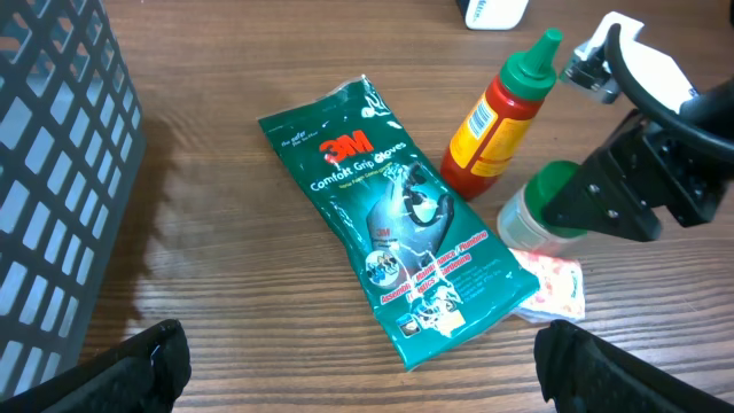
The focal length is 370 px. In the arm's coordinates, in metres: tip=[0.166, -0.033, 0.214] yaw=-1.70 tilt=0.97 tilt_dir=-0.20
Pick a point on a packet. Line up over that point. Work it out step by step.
Packet: pixel (444, 280)
Spot straight below the gripper: (332, 390)
Error right in the image: about 0.090 m
Error up in the image: about 0.085 m
Image right, in the arm's axes = (cos(yaw), sin(yaw)) = (cos(-1.70), sin(-1.70)) = (-0.129, -0.992)
Image up, in the arm's axes = (-sin(yaw), cos(yaw)) = (0.992, -0.129)
Move = error right * image right + error up * image up = 0.090 * (-0.129, -0.992) + 0.085 * (0.992, -0.129) = (0.073, -0.100) m
Target = tip + move = (0.166, -0.033) + (0.073, -0.100) = (0.239, -0.133) m
Length of the move = sqrt(0.073^2 + (-0.100)^2) = 0.124 m
Lined up to begin with (within 0.02 m)? 0.124 >= 0.02, so no
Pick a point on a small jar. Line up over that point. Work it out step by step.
Small jar: pixel (529, 234)
Spot straight below the gripper: (332, 390)
Error right in the image: about 0.166 m
Error up in the image: about 0.125 m
Image right, in the arm's axes = (cos(yaw), sin(yaw)) = (cos(-1.70), sin(-1.70)) = (-0.129, -0.992)
Image up, in the arm's axes = (-sin(yaw), cos(yaw)) = (0.992, -0.129)
Move = error right * image right + error up * image up = 0.166 * (-0.129, -0.992) + 0.125 * (0.992, -0.129) = (0.103, -0.181) m
Target = tip + move = (0.166, -0.033) + (0.103, -0.181) = (0.269, -0.214) m
Length of the move = sqrt(0.103^2 + (-0.181)^2) = 0.208 m
Lined up to begin with (within 0.02 m)? 0.208 >= 0.02, so no
